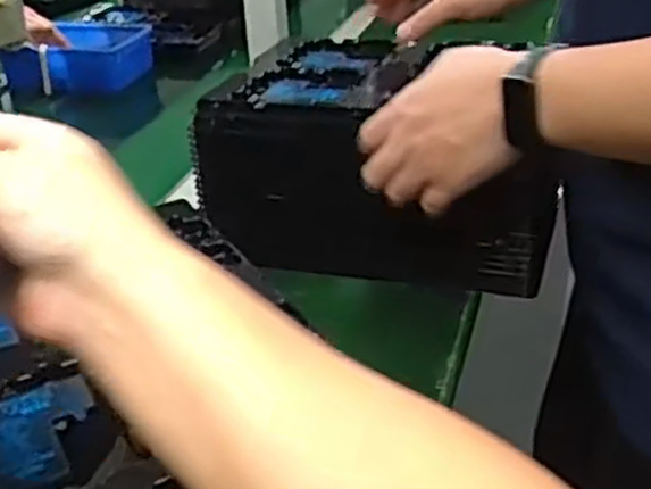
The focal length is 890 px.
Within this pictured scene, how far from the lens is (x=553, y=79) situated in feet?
1.734

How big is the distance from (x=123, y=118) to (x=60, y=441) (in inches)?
35.02

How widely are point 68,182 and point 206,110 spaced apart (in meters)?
0.452

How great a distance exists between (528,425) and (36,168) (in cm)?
81.0

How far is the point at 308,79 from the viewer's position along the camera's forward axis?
82.9 centimetres

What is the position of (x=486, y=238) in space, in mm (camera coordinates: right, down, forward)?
(140, -5, 776)

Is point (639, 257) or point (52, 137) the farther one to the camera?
point (639, 257)

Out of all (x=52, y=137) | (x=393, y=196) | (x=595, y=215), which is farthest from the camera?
(x=595, y=215)

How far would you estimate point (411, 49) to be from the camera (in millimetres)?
800

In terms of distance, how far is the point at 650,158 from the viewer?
51.6 centimetres

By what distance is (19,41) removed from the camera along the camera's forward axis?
1251 millimetres

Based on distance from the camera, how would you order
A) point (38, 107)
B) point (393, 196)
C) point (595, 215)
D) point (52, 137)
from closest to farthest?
1. point (52, 137)
2. point (393, 196)
3. point (595, 215)
4. point (38, 107)

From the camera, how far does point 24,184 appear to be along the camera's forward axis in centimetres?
32.0

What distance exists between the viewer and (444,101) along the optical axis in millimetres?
585

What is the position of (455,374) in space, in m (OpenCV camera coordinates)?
(0.094, 0.094, 0.649)

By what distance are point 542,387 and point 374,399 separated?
0.770 metres

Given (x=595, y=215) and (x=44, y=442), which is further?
(x=595, y=215)

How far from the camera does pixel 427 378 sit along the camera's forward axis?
0.634m

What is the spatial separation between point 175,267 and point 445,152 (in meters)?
0.325

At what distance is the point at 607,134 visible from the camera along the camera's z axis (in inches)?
20.51

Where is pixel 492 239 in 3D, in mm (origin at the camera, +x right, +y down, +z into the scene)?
(143, -4, 769)

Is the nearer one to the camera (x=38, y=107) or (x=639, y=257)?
(x=639, y=257)

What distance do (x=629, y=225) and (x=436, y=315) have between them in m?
0.164
